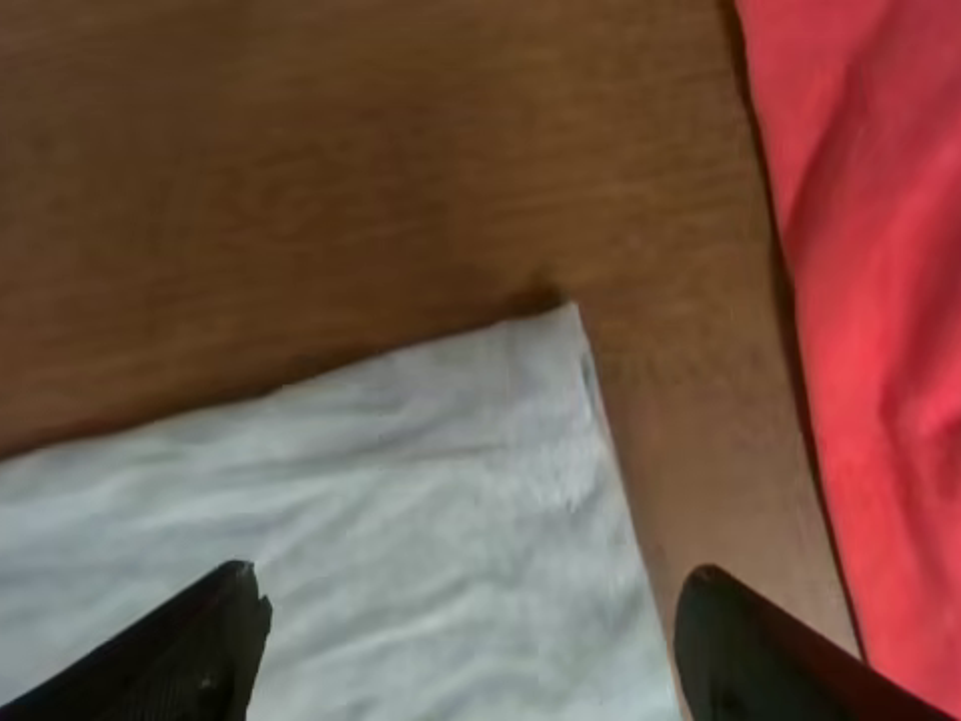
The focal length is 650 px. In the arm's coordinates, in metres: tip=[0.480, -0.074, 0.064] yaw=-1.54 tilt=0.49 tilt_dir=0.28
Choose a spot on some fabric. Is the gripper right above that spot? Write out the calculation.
Fabric: at (409, 483)
Spot straight below the gripper: (504, 509)
Error right in the picture ≈ -0.025 m
Error up in the picture ≈ 0.006 m
Picture right, in the arm's axes = (cos(yaw), sin(yaw)) = (cos(-1.54), sin(-1.54)) = (0.031, -1.000)
Picture up, in the arm's axes = (-sin(yaw), cos(yaw)) = (1.000, 0.031)
Move = error right × picture right + error up × picture up = -0.025 × (0.031, -1.000) + 0.006 × (1.000, 0.031) = (0.005, 0.025) m
New position = tip + move = (0.480, -0.074) + (0.005, 0.025) = (0.485, -0.049) m
Length of the move = √(0.005² + 0.025²) = 0.025 m
Lined up (within 0.02 m)? 0.025 ≥ 0.02, so no
